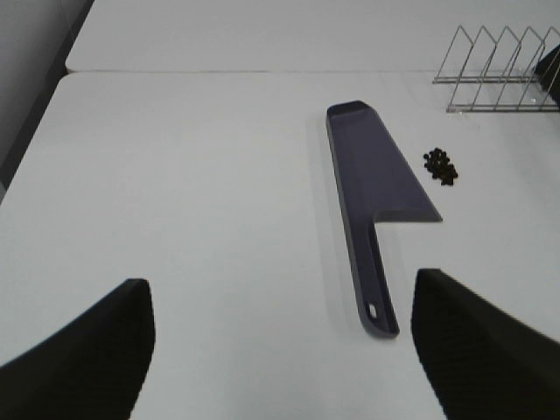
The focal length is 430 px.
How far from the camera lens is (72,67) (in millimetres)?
609

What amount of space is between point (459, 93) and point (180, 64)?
15.74 inches

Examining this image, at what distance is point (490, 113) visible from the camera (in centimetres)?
58.2

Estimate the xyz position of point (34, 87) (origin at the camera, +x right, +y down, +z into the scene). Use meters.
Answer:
(-0.357, -0.151, 0.639)

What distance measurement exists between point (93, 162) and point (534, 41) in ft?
2.31

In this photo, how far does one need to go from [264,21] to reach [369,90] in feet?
0.77

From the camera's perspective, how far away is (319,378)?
0.35 meters

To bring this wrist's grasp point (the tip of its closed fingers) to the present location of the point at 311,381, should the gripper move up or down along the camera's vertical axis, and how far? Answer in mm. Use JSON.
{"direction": "down", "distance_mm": 120}

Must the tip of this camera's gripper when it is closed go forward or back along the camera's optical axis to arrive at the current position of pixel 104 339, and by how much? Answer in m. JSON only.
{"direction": "back", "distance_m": 0.031}

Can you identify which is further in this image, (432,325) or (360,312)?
(360,312)

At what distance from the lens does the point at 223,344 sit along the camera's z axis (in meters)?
0.36

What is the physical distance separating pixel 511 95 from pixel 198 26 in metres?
0.48

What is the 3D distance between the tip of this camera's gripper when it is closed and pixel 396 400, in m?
0.27

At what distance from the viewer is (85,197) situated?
0.46 metres

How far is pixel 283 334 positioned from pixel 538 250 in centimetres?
27.2

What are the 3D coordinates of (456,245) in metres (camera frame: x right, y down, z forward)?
(0.178, 0.055, 0.435)

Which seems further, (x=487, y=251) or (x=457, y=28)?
(x=457, y=28)

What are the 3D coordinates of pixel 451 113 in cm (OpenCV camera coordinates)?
(23.0, -10.3, 57.8)

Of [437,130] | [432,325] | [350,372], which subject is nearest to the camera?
[432,325]

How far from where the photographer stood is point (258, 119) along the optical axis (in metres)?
0.56

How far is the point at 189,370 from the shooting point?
34.7cm

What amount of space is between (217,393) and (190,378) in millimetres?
25

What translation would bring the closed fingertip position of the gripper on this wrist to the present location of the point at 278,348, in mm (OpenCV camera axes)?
(0, 100, 240)

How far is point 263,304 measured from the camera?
0.39 m

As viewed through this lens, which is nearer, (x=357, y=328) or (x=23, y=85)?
(x=357, y=328)

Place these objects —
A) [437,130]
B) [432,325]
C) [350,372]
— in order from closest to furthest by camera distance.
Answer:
[432,325] → [350,372] → [437,130]

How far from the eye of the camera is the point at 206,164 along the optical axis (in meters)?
0.50
